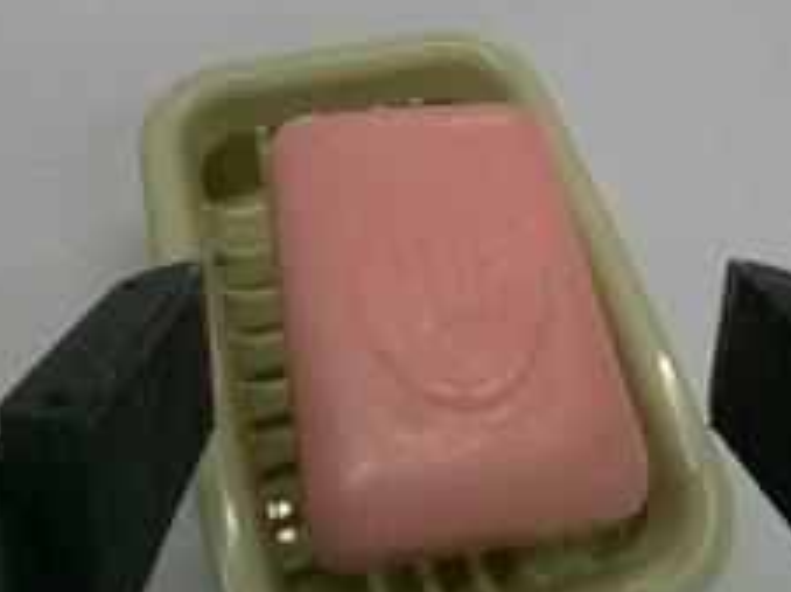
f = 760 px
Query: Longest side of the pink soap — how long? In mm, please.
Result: 76 millimeters
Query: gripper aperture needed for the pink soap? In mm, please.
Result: 52 millimeters
